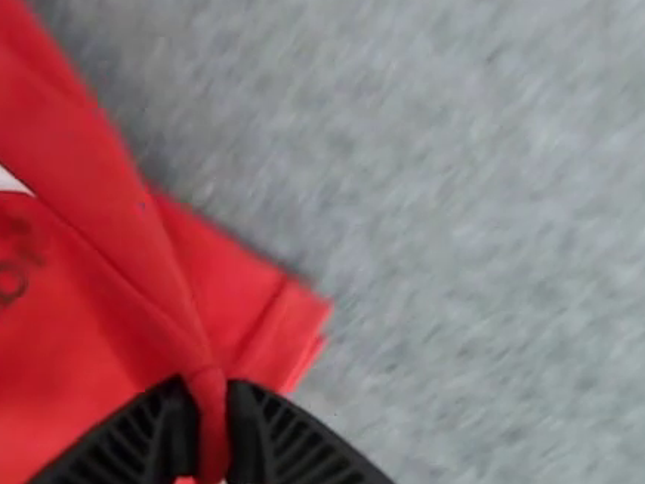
[request] What's the depth to point (74, 43) in centimetres? Reply in plain English.
[reply] The camera is separated from point (74, 43) by 22.9 centimeters.
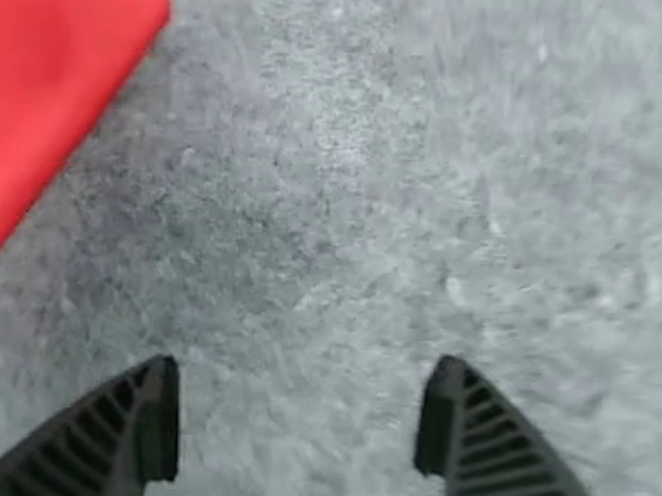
[request] What's the depth to point (313, 80) in centimetres? Reply in plain English.
[reply] The camera is separated from point (313, 80) by 27.0 centimeters.
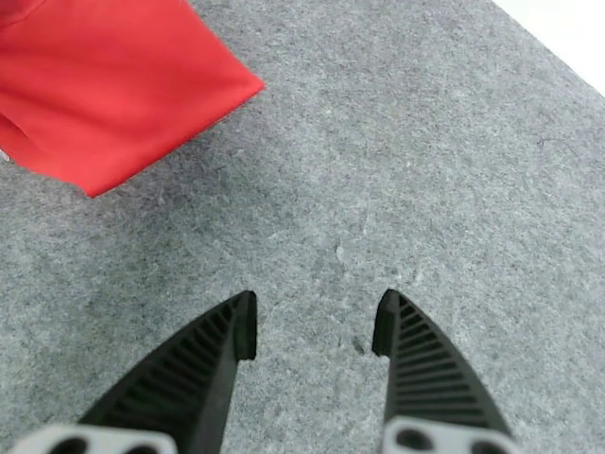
[request] What's the depth to point (558, 61) in centimetres? Reply in plain English.
[reply] The camera is separated from point (558, 61) by 39.2 centimeters.
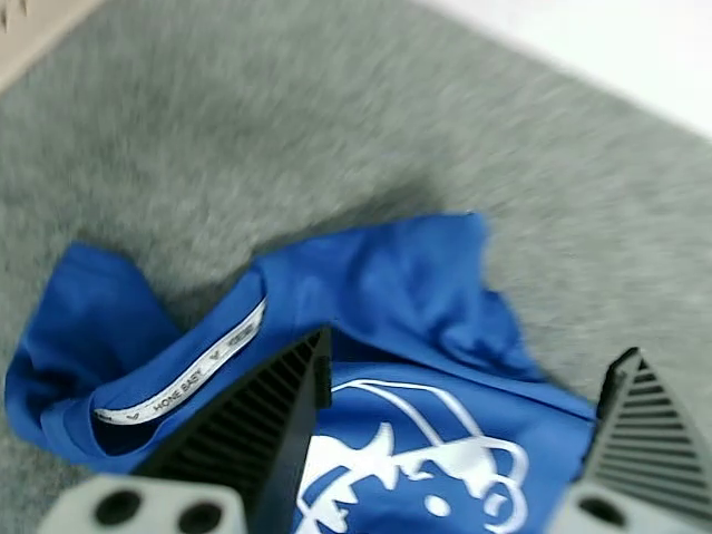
[request] What's the depth to point (490, 292) in centimetres? Reply in plain English.
[reply] The camera is separated from point (490, 292) by 30.0 centimeters.
